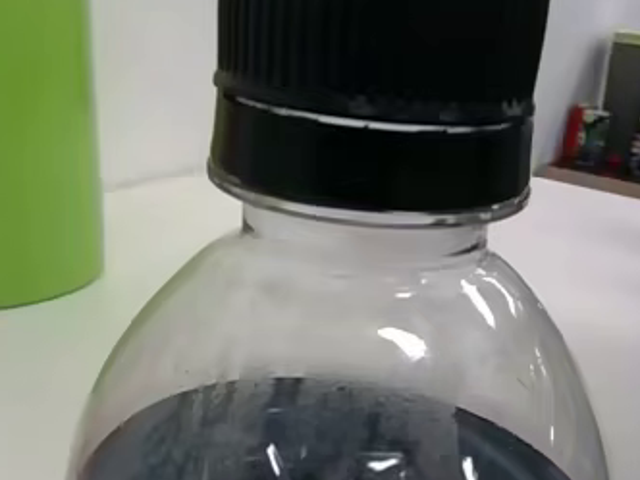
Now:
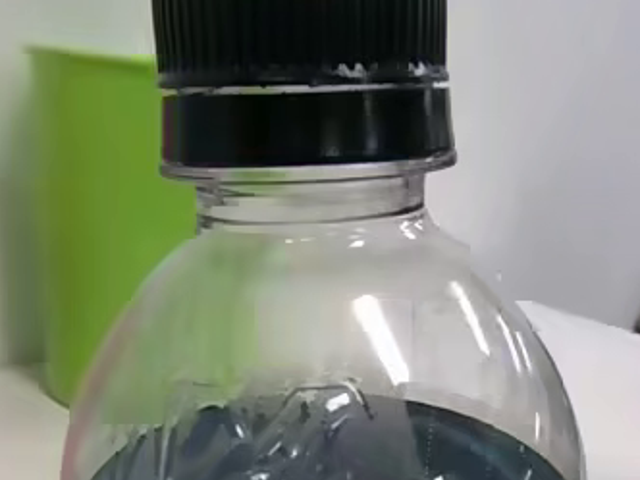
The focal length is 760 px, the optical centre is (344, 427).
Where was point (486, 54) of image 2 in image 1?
out of view
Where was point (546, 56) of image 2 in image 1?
out of view
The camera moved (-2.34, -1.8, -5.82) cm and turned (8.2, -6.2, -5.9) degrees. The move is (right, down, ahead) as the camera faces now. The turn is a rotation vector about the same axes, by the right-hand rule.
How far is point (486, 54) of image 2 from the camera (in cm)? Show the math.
Match in image 1: out of view, so can't triangulate
Depth by eye ≈ 83.2 cm
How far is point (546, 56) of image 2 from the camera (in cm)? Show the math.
Match in image 1: out of view, so can't triangulate
Depth by eye ≈ 91.5 cm
